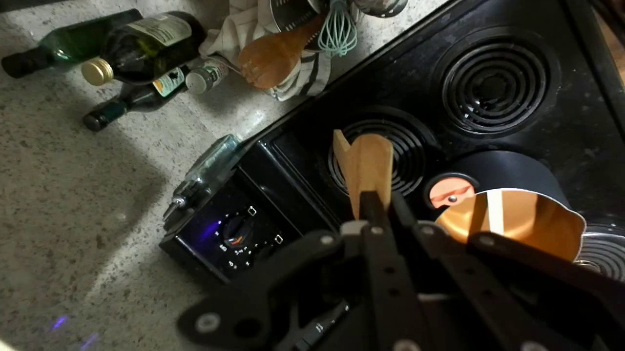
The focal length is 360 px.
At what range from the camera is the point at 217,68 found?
66.5cm

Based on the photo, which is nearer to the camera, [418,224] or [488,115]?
[418,224]

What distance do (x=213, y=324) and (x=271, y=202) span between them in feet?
2.022

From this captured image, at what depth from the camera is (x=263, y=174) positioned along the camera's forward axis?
0.713 m

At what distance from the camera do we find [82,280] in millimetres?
496

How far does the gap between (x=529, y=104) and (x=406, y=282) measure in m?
0.589

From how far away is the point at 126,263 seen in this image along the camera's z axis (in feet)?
1.801

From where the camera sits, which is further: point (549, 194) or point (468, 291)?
point (549, 194)

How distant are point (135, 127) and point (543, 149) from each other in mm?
726

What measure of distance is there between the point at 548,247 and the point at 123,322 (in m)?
0.698

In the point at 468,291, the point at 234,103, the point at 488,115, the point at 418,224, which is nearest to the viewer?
the point at 468,291

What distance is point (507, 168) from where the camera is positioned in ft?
1.874

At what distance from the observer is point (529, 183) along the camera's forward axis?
1.760 ft

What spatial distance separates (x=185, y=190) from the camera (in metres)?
0.655

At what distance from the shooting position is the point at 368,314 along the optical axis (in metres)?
0.085

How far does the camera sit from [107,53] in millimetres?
525

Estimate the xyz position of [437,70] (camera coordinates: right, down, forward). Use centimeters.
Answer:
(19.8, -17.1, 57.9)

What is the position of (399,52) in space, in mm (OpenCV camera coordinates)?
(134, -199, 575)

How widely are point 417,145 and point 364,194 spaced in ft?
1.702

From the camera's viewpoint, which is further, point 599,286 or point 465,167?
point 465,167

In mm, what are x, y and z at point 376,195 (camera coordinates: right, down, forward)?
(28, 9, 162)

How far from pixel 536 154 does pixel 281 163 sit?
470 millimetres

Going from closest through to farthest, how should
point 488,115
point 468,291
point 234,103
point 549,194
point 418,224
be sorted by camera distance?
point 468,291
point 418,224
point 549,194
point 488,115
point 234,103
